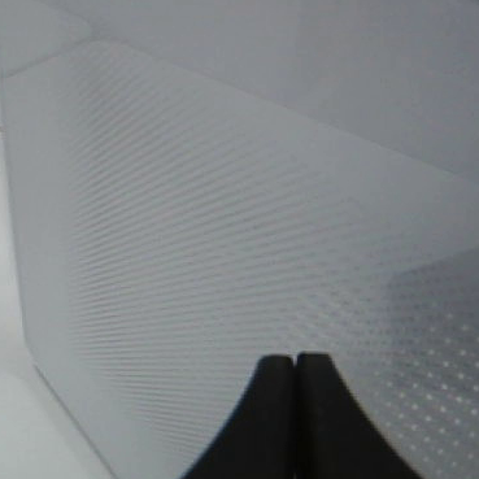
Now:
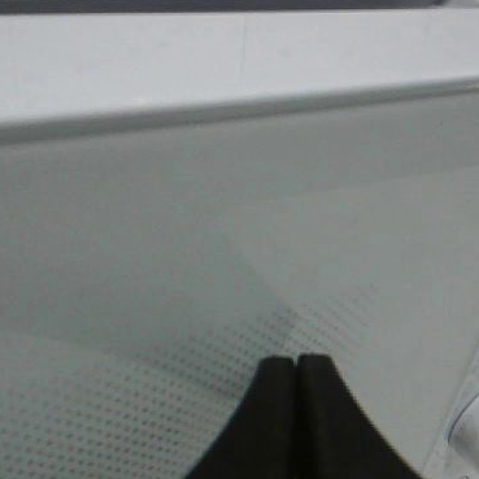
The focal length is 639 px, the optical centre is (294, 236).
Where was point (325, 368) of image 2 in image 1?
on the gripper
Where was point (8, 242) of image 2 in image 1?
out of view
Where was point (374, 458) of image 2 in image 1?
on the gripper
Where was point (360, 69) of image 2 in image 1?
out of view
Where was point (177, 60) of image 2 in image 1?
out of view
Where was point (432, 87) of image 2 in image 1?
out of view
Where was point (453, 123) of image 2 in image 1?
out of view
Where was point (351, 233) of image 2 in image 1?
out of view
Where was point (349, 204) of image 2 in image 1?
out of view
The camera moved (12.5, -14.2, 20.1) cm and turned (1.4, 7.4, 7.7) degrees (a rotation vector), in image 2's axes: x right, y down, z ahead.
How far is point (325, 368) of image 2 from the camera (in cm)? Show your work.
Match in image 1: it moves with the camera, so can't triangulate
Estimated depth ≈ 10.9 cm
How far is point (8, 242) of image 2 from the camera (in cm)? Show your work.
Match in image 1: out of view, so can't triangulate
Estimated depth ≈ 8.0 cm
